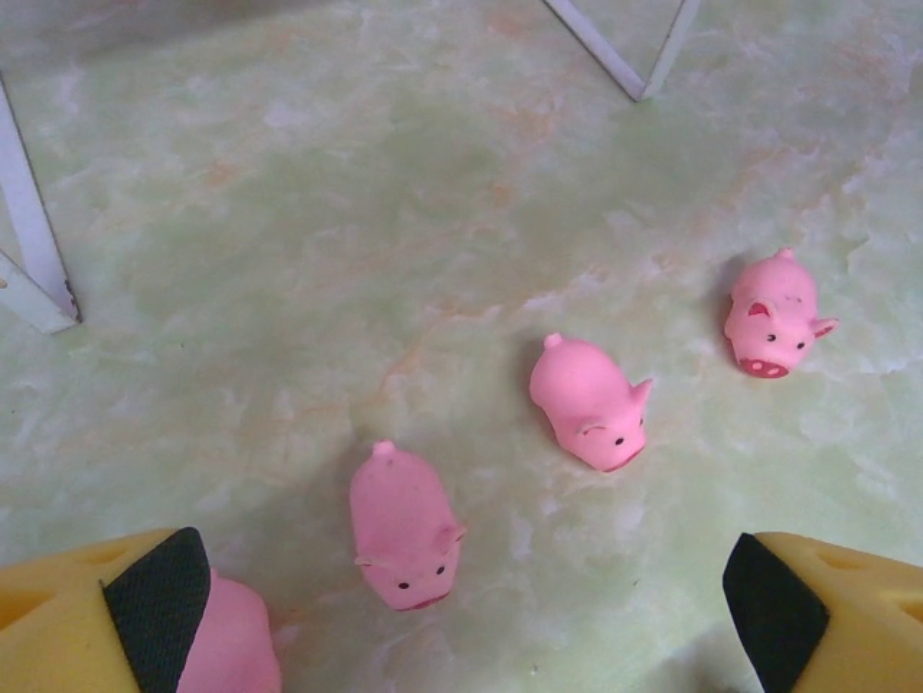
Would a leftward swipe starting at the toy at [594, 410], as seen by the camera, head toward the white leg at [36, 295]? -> yes
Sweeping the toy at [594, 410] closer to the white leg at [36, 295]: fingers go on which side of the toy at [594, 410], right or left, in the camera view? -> right
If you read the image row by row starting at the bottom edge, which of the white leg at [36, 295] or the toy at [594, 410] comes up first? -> the toy
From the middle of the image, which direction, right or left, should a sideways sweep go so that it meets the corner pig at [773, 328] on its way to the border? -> right
